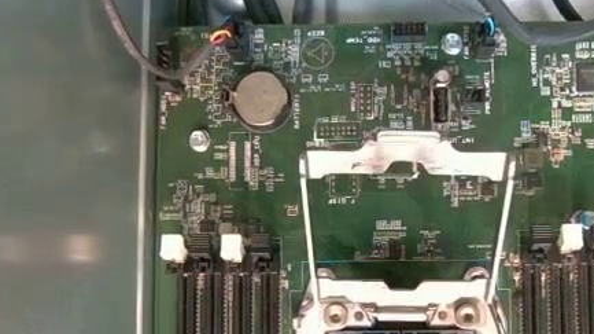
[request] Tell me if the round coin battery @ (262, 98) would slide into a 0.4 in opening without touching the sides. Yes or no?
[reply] No
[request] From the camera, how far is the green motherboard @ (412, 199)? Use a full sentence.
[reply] Seen from the camera, the green motherboard @ (412, 199) lies at a depth of 20.1 cm.
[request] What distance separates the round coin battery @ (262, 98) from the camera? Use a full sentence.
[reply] Seen from the camera, the round coin battery @ (262, 98) lies at a depth of 19.8 cm.
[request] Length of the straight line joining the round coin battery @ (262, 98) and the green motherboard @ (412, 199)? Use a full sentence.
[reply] Measured in 3D, the distance from the round coin battery @ (262, 98) to the green motherboard @ (412, 199) is 6.6 cm.
